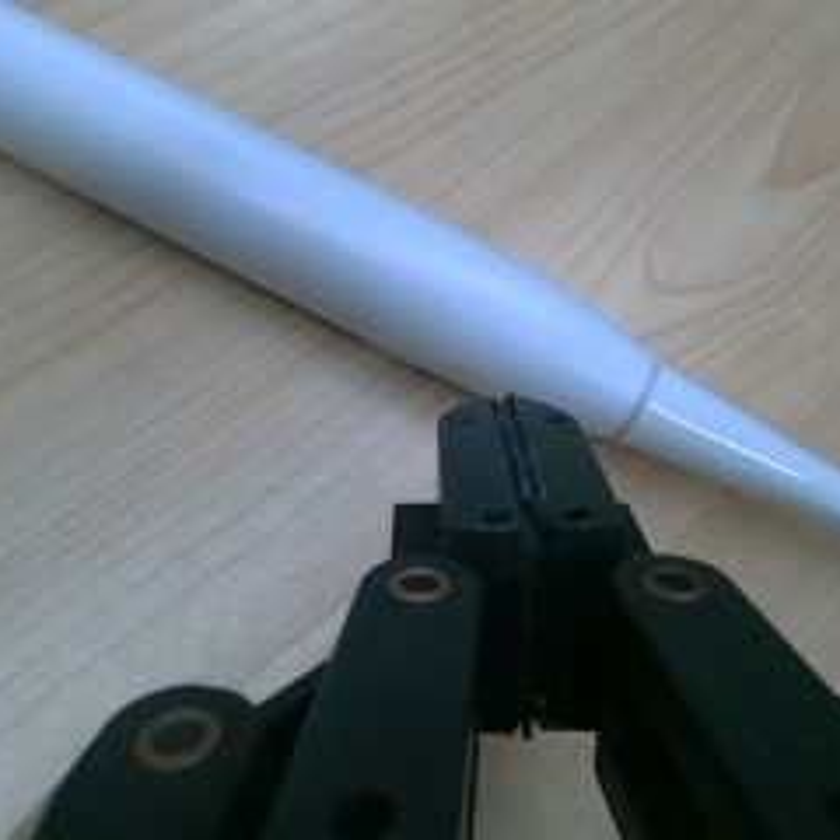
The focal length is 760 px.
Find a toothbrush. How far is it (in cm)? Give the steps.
Pixel: (257, 211)
Edge pixels: (451, 378), (511, 259)
Apparent span = sqrt((511 - 451)^2 + (378 - 259)^2) = 133 px
Physical span ≈ 2.3 cm
Depth = focal length * physical span / apparent span = 760 * 2.3 / 133 = 13.1 cm
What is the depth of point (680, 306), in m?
0.15
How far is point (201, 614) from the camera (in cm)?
12.0
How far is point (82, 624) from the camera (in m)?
0.12
